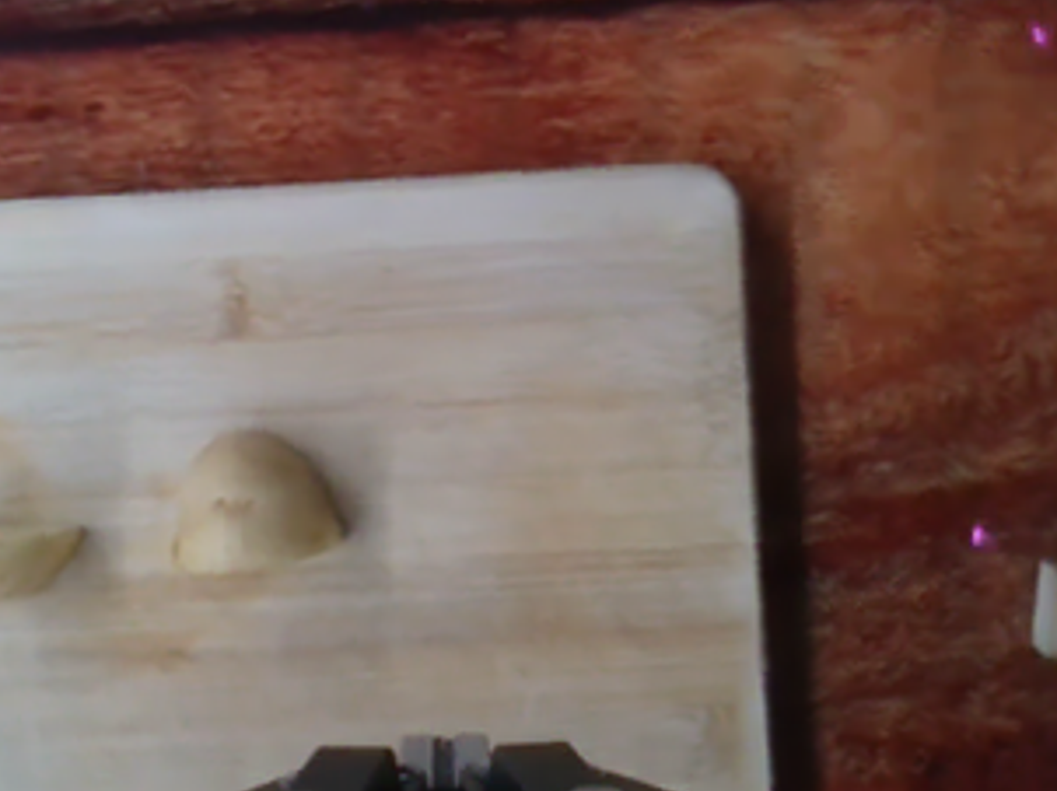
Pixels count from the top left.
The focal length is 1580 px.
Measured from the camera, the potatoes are 0.38 meters away.
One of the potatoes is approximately 0.04 meters in width.
